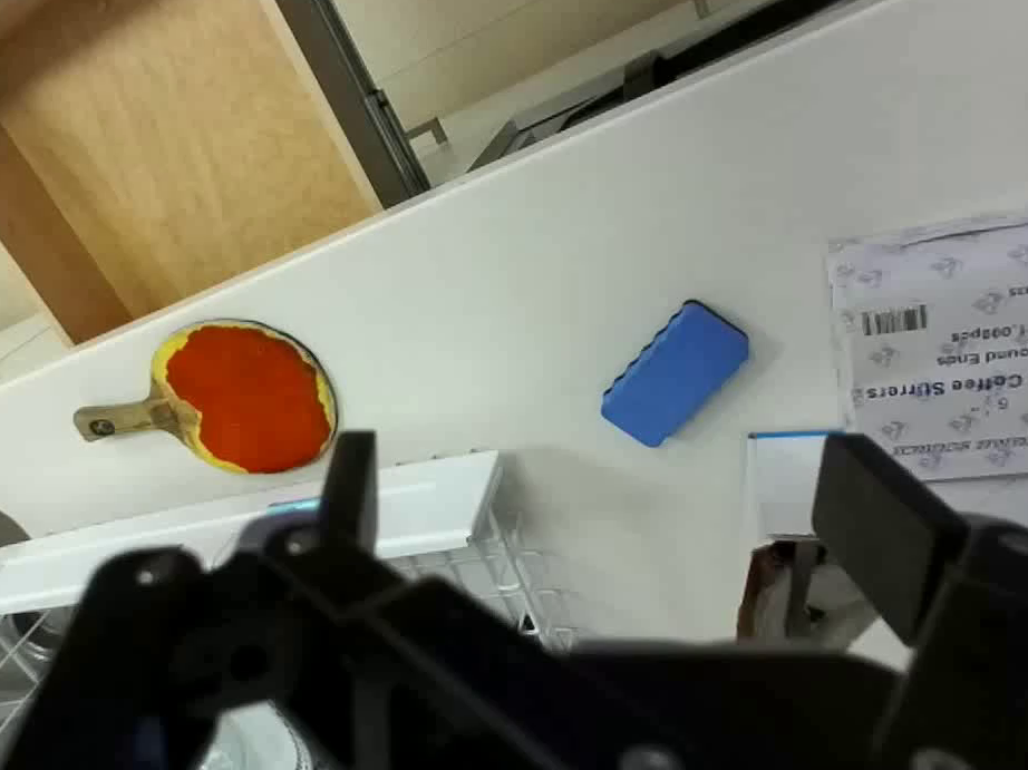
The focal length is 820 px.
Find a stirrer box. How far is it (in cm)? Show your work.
Pixel: (983, 345)
Endpoints: (985, 216), (1003, 475)
Apparent span = sqrt((1003 - 985)^2 + (475 - 216)^2) = 260 px
True span: about 14.7 cm
Depth = focal length * true span / apparent span = 820 * 14.7 / 260 = 46.4 cm
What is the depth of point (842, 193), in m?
0.466
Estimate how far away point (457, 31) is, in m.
1.316
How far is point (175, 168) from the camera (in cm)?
90.3
